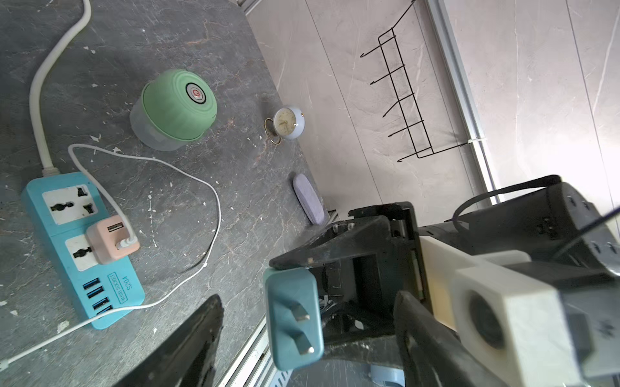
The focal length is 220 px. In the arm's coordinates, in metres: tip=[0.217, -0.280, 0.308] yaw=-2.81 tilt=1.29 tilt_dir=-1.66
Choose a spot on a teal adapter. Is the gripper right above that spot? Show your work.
Teal adapter: at (293, 318)
Spot straight below the gripper: (102, 328)
Error right in the image ~ 0.021 m
Error up in the image ~ -0.002 m
Image right, in the arm's axes = (cos(yaw), sin(yaw)) = (cos(-2.81), sin(-2.81)) = (-0.946, -0.326)
Image up, in the arm's axes = (-sin(yaw), cos(yaw)) = (0.326, -0.946)
Move = error right * image right + error up * image up = 0.021 * (-0.946, -0.326) + (-0.002) * (0.326, -0.946) = (-0.021, -0.005) m
Goal = tip + move = (0.217, -0.280) + (-0.021, -0.005) = (0.196, -0.285) m
Length of the move = sqrt((-0.021)**2 + (-0.005)**2) = 0.022 m
Lined up (within 0.02 m)? 0.022 >= 0.02, so no
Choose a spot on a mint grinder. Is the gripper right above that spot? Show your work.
Mint grinder: at (174, 107)
Spot straight below the gripper: (102, 328)
Error right in the image ~ -0.045 m, ignoring height (the point only appears right of the landing spot because of the viewpoint)
Error up in the image ~ 0.224 m
Image right, in the arm's axes = (cos(yaw), sin(yaw)) = (cos(-2.81), sin(-2.81)) = (-0.946, -0.326)
Image up, in the arm's axes = (-sin(yaw), cos(yaw)) = (0.326, -0.946)
Move = error right * image right + error up * image up = -0.045 * (-0.946, -0.326) + 0.224 * (0.326, -0.946) = (0.116, -0.197) m
Goal = tip + move = (0.217, -0.280) + (0.116, -0.197) = (0.333, -0.477) m
Length of the move = sqrt(0.116**2 + (-0.197)**2) = 0.229 m
Lined up (within 0.02 m)? 0.229 >= 0.02, so no
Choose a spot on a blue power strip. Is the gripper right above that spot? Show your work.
Blue power strip: at (84, 251)
Spot straight below the gripper: (102, 328)
Error right in the image ~ -0.045 m
Error up in the image ~ 0.064 m
Image right, in the arm's axes = (cos(yaw), sin(yaw)) = (cos(-2.81), sin(-2.81)) = (-0.946, -0.326)
Image up, in the arm's axes = (-sin(yaw), cos(yaw)) = (0.326, -0.946)
Move = error right * image right + error up * image up = -0.045 * (-0.946, -0.326) + 0.064 * (0.326, -0.946) = (0.063, -0.046) m
Goal = tip + move = (0.217, -0.280) + (0.063, -0.046) = (0.280, -0.326) m
Length of the move = sqrt(0.063**2 + (-0.046)**2) = 0.078 m
Lined up (within 0.02 m)? 0.078 >= 0.02, so no
